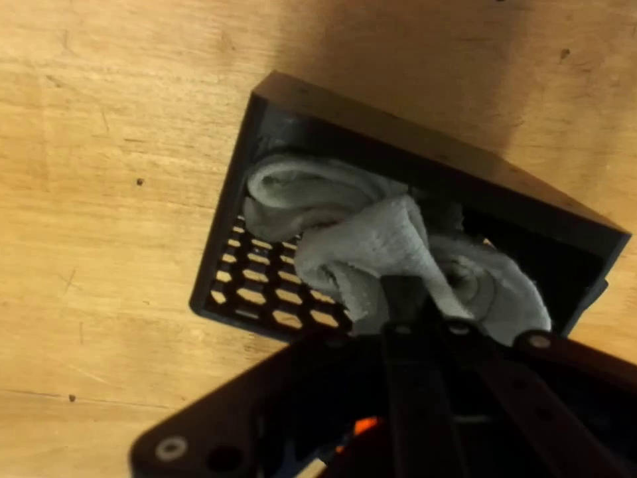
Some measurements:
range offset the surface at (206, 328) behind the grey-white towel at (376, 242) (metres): 0.170
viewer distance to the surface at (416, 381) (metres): 0.097
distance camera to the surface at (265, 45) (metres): 0.263
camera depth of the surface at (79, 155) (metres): 0.283
